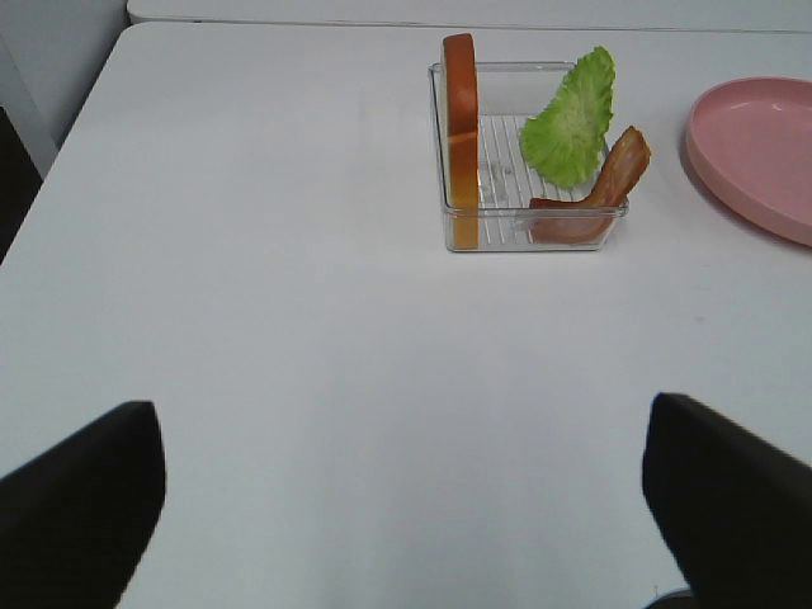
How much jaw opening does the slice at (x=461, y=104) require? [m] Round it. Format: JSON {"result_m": 0.02}
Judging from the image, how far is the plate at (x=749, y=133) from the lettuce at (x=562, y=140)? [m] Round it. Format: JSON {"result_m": 0.18}
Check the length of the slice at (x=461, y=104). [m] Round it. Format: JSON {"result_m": 0.15}
